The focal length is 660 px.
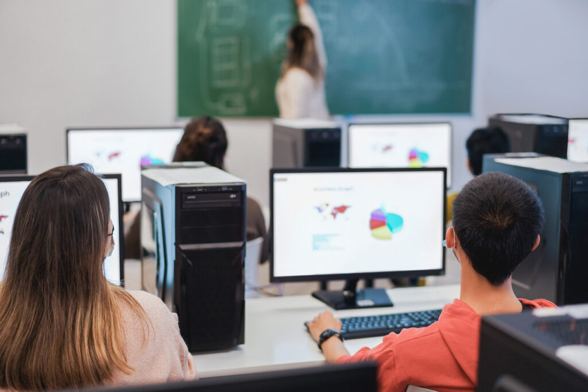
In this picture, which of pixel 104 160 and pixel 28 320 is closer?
pixel 28 320

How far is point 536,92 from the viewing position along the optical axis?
5.46 metres

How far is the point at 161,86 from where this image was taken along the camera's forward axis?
4.31m

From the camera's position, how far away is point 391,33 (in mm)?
4871

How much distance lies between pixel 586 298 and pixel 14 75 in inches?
136

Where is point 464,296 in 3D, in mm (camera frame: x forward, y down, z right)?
(1282, 195, 333)

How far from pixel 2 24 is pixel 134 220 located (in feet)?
7.25

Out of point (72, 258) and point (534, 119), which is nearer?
point (72, 258)

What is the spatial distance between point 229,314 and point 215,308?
42mm

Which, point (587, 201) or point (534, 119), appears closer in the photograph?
point (587, 201)

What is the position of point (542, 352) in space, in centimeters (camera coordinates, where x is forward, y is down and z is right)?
(44, 10, 17)

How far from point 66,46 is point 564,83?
13.0 feet

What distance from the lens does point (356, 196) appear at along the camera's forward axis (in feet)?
6.53

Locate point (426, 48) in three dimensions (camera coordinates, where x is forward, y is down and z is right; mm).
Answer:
(4996, -1118, 1005)

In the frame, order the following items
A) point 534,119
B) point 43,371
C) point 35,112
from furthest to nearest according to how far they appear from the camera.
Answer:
point 35,112, point 534,119, point 43,371

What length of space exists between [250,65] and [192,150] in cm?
210

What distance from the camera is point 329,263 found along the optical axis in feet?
6.53

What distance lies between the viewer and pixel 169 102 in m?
4.35

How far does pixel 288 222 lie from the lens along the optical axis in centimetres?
196

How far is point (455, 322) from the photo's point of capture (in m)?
1.17

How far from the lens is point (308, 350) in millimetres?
1728

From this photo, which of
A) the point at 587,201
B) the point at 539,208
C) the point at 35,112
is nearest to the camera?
the point at 539,208

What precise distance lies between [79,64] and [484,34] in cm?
308
